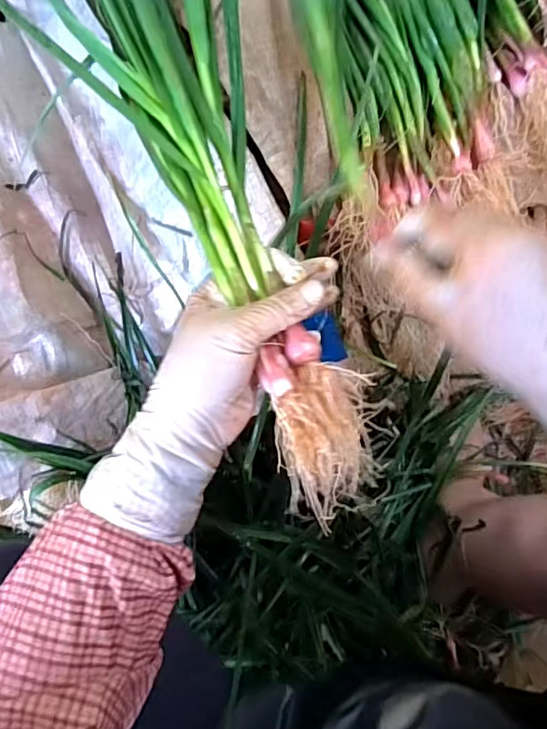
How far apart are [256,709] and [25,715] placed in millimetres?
226

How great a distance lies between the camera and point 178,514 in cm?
30.1

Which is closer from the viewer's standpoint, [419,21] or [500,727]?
[500,727]

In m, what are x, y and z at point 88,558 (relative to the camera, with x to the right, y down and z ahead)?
(-0.098, 0.102, 0.280)

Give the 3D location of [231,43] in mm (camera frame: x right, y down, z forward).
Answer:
(-30, -227, 359)

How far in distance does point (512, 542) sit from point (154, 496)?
0.434m

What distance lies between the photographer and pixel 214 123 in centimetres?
34.0

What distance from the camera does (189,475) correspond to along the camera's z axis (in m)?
0.302

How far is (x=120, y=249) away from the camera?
50.4cm

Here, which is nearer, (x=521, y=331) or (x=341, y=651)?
(x=521, y=331)

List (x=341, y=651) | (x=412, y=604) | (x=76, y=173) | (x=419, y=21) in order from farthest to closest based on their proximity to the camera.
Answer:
(x=412, y=604) → (x=341, y=651) → (x=76, y=173) → (x=419, y=21)

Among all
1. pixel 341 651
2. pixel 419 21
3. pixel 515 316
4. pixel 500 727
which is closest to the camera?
pixel 515 316

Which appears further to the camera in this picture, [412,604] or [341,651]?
[412,604]

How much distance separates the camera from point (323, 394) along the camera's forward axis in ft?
1.039

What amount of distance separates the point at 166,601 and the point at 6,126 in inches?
18.44

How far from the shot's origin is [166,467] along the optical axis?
0.293 metres

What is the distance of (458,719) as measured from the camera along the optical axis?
391 millimetres

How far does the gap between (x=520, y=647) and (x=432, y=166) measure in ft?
2.040

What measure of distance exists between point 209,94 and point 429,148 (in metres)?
0.204

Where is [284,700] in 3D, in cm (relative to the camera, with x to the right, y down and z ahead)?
(0.8, 27.2, 44.3)

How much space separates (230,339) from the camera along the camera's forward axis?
0.290 m

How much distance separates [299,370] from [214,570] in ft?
1.351

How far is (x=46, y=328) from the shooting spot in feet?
1.516
